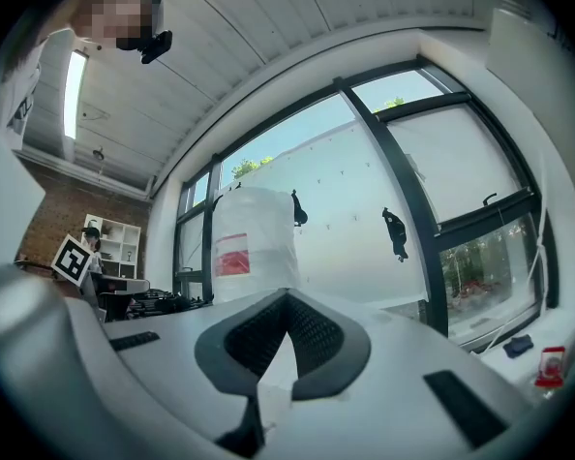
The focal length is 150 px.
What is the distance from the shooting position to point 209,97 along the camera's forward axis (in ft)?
4.009

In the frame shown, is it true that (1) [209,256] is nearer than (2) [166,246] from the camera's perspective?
Yes

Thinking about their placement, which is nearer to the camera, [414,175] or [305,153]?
[414,175]

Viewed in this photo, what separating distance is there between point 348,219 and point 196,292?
73.66 inches

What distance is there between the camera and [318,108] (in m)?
1.132

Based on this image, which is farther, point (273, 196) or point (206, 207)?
point (206, 207)

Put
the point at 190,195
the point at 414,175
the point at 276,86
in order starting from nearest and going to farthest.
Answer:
the point at 414,175 < the point at 276,86 < the point at 190,195

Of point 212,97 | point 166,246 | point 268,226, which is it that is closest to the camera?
point 268,226

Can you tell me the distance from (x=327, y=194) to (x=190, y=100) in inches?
77.74

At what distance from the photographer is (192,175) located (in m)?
2.107

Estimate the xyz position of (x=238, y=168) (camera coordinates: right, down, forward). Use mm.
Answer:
(-563, -696, 1544)

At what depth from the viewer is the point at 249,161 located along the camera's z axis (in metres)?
1.470

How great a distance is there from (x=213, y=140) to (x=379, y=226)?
6.586 feet

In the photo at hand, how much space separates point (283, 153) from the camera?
47.80 inches

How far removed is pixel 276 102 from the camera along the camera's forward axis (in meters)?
1.199

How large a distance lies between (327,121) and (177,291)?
2.800 metres

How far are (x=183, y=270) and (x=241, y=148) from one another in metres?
1.803

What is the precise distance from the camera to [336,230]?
859 millimetres

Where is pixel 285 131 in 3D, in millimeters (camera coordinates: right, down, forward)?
(-22, -993, 1288)

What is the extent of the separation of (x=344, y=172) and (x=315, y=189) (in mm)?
226

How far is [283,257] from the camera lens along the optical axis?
37.0 centimetres

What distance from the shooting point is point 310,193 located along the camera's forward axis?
997mm

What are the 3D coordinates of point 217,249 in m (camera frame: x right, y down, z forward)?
(-0.196, 0.056, 0.386)
